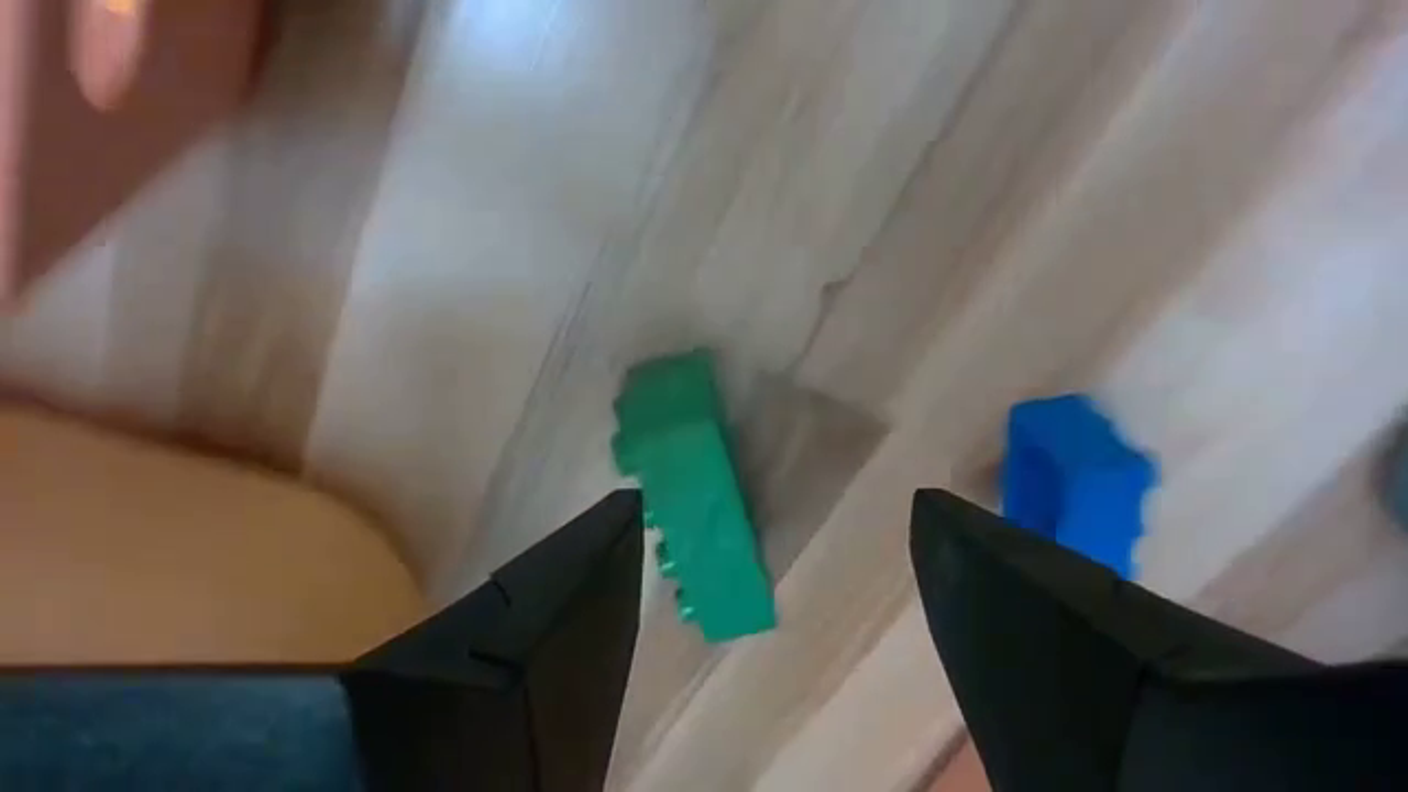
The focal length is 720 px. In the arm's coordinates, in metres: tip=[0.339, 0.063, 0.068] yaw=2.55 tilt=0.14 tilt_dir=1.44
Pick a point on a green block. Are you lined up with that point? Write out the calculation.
Green block: at (691, 524)
Going straight down, the gripper lands at: (738, 360)
Offset right in the image ≈ -0.012 m
Offset up in the image ≈ -0.026 m
Image right, in the arm's axes = (cos(yaw), sin(yaw)) = (cos(2.55), sin(2.55)) = (-0.830, 0.558)
Image up, in the arm's axes = (-sin(yaw), cos(yaw)) = (-0.558, -0.830)
Move = offset right × image right + offset up × image up = -0.012 × (-0.830, 0.558) + (-0.026) × (-0.558, -0.830) = (0.024, 0.015) m
New position = tip + move = (0.339, 0.063) + (0.024, 0.015) = (0.363, 0.078) m
Distance to move = √(0.024² + 0.015²) = 0.028 m
Lined up (within 0.02 m)? 0.028 ≥ 0.02, so no
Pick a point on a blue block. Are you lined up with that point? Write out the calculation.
Blue block: at (1074, 478)
Going straight down, the gripper lands at: (738, 360)
Offset right in the image ≈ 0.072 m
Offset up in the image ≈ -0.019 m
Image right, in the arm's axes = (cos(yaw), sin(yaw)) = (cos(2.55), sin(2.55)) = (-0.830, 0.558)
Image up, in the arm's axes = (-sin(yaw), cos(yaw)) = (-0.558, -0.830)
Move = offset right × image right + offset up × image up = 0.072 × (-0.830, 0.558) + (-0.019) × (-0.558, -0.830) = (-0.049, 0.056) m
New position = tip + move = (0.339, 0.063) + (-0.049, 0.056) = (0.290, 0.119) m
Distance to move = √((-0.049)² + 0.056²) = 0.074 m
Lined up (within 0.02 m)? 0.074 ≥ 0.02, so no
